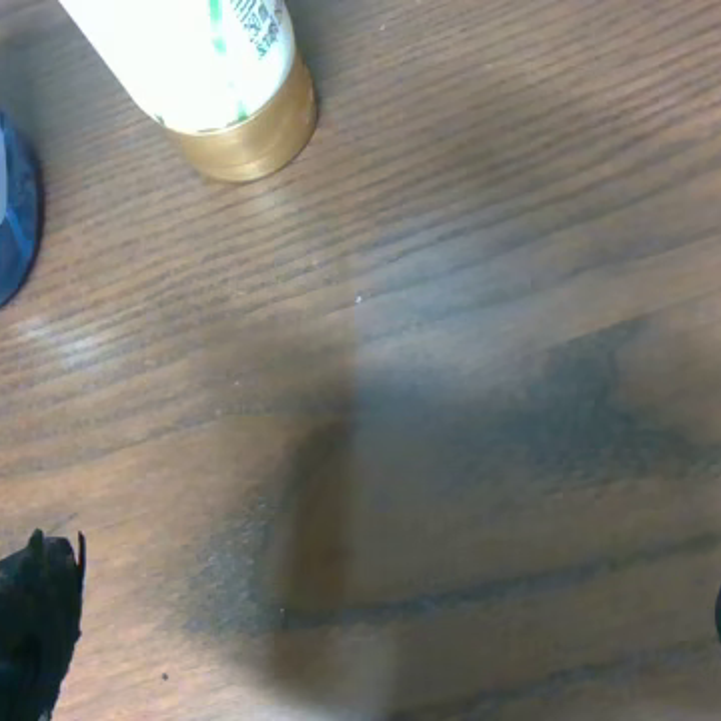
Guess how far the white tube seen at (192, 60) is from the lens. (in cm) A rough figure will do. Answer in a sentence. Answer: Looking through the camera, the white tube seen at (192, 60) is about 15 centimeters away.
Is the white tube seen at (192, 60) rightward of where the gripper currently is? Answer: nope
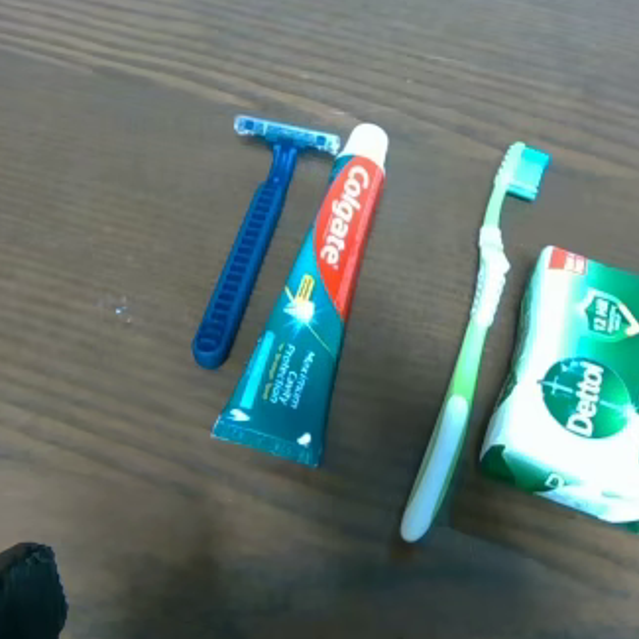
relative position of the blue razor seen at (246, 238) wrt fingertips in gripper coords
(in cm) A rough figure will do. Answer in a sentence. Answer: The displacement from the fingertips to the blue razor seen at (246, 238) in the end-effector frame is 4 centimeters to the left, 0 centimeters up and 17 centimeters forward.
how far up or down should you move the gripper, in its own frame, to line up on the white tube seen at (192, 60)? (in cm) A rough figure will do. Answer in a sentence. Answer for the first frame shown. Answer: Aligning the fingers with the white tube seen at (192, 60), as seen in the wrist camera, takes a vertical move of 7 centimeters up.
